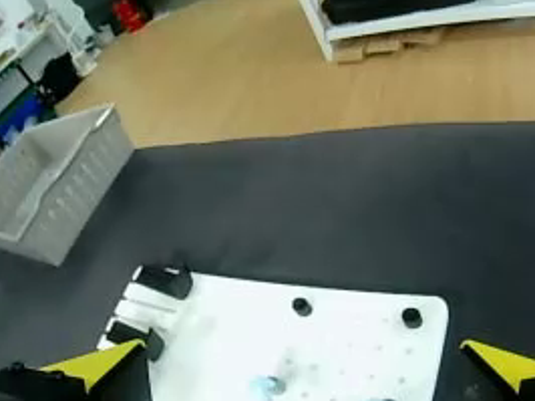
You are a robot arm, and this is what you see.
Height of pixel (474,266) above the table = 0.0 cm
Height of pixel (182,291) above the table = 1.7 cm
